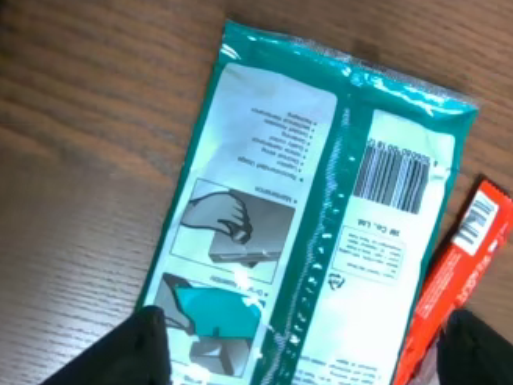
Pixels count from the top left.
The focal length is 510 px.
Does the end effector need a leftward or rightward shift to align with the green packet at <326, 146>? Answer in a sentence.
From the hand's current position, the green packet at <326, 146> is to the right.
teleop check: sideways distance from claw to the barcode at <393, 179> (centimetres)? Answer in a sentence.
The lateral shift required before the jaws line up with the barcode at <393, 179> is 4.8 cm to the right.
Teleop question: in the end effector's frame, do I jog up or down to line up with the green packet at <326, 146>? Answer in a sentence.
To aim directly at the green packet at <326, 146>, the end effector must shift, in its own frame, down.
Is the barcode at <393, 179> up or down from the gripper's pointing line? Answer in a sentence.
To aim directly at the barcode at <393, 179>, the end effector must shift, in its own frame, down.
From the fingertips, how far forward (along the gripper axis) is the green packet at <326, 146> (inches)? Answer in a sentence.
The approach-axis offset between the TCP and the green packet at <326, 146> is 6.3 in.
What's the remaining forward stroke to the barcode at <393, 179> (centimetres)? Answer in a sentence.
Depth-wise, along the approach, the barcode at <393, 179> lies in front of the fingers by 15.8 cm.
